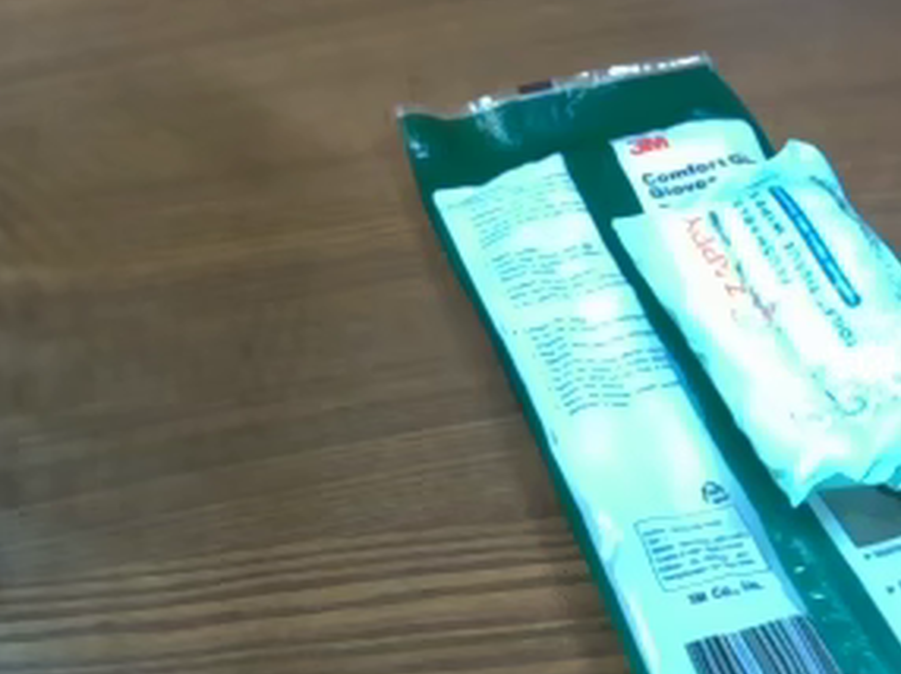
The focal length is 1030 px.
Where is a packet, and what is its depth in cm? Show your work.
Location: (858, 385)
Edges: (713, 381), (875, 236)
Size in pixels = √((875 - 713)² + (381 - 236)²) = 217 px
Real size ≈ 6.7 cm
Depth = focal length × real size / size in pixels = 1030 × 6.7 / 217 = 31.8 cm
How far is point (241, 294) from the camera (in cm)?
38.4
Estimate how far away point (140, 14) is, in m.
0.49
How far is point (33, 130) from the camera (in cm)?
45.0
